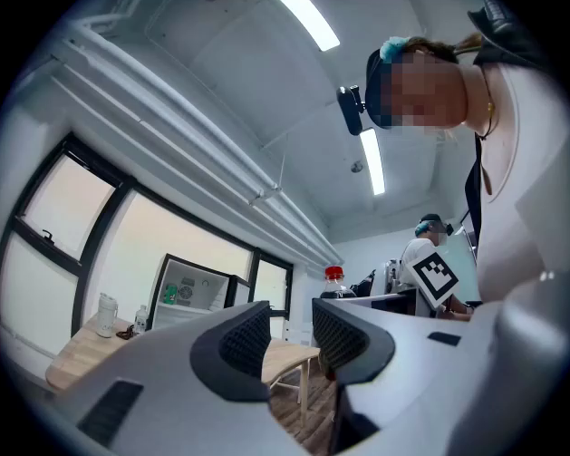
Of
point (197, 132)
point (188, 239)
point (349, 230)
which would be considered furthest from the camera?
point (349, 230)

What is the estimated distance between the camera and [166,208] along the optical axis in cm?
111.2

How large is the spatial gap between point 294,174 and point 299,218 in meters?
1.282

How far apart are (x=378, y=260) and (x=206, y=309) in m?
3.125

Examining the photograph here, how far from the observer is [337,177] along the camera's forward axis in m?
2.454

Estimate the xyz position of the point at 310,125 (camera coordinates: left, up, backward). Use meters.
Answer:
(-0.365, 1.492, -1.697)

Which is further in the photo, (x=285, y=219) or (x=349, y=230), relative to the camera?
(x=349, y=230)

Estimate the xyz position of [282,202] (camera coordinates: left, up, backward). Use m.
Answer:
(0.028, 0.256, -1.359)

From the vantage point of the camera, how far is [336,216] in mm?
3499

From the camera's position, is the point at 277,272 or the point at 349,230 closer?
the point at 277,272

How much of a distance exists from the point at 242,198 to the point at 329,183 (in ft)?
6.235

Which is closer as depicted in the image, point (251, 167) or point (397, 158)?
point (251, 167)

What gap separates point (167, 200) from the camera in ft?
3.584

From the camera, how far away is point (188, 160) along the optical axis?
0.975m

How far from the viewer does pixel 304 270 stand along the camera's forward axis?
2432mm

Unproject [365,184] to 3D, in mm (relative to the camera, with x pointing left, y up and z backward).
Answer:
(-1655, 898, -2498)

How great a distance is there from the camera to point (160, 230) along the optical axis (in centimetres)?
104.5

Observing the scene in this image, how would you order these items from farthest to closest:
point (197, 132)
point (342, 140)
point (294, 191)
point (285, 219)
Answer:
point (294, 191)
point (342, 140)
point (285, 219)
point (197, 132)

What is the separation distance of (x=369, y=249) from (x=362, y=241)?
26.2 cm

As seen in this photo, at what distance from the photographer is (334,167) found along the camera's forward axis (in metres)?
2.273

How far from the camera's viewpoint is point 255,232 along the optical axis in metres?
1.633

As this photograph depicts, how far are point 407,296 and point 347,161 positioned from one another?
2.564 m

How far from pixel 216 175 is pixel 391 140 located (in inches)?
100.35
